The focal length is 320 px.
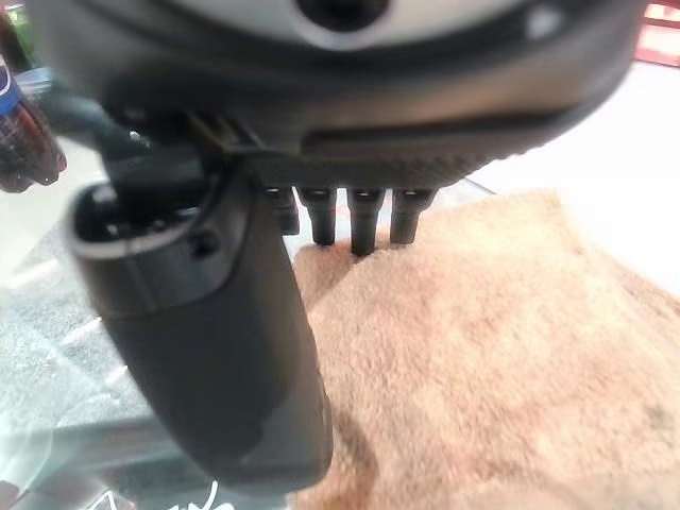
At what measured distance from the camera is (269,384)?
71mm

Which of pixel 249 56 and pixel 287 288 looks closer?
pixel 249 56

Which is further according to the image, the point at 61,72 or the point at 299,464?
the point at 299,464

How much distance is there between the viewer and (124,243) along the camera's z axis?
0.161 feet

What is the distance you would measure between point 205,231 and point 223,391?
0.114ft

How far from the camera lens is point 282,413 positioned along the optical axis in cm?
7.7

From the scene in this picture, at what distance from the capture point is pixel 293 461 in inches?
3.43

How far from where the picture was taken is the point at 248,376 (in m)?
0.07

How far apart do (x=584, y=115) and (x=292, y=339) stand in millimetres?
70

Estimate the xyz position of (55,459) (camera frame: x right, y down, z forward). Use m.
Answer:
(-0.138, 0.094, 0.152)

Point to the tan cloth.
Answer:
(499, 362)

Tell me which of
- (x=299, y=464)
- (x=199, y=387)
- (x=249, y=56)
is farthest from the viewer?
(x=299, y=464)

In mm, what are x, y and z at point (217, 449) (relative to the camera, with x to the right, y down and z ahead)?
(-29, 43, 75)

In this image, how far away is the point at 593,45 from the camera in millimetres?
43

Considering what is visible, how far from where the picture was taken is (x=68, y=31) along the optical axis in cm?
4.2

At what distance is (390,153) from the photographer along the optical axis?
0.06m

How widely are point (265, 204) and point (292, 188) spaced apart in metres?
0.07

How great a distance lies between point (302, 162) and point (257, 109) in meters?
0.02
